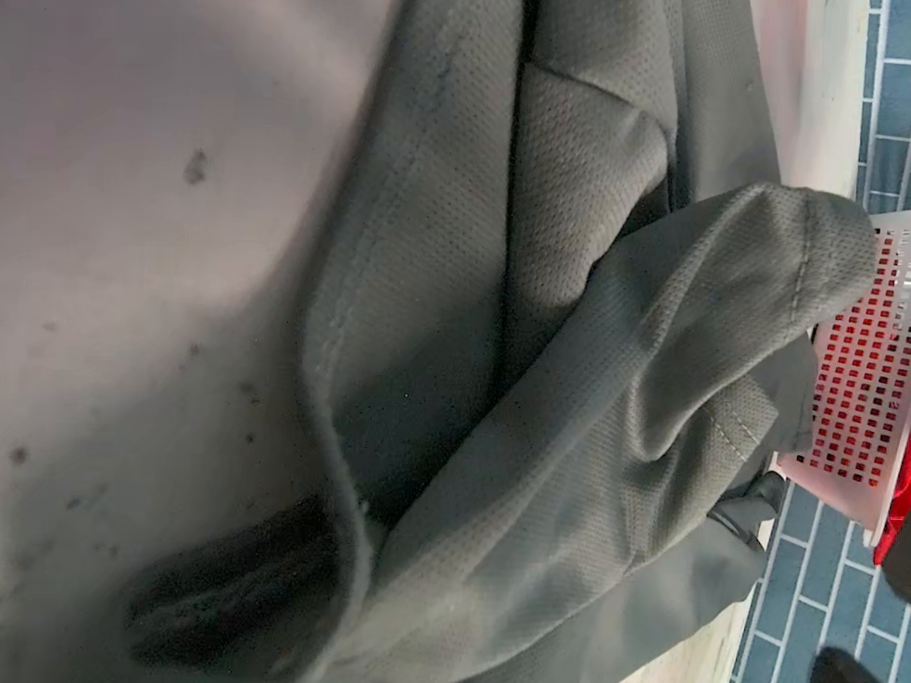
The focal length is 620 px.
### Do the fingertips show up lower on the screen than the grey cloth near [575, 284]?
Yes.

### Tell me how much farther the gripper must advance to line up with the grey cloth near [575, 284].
Roughly 0.055 m.

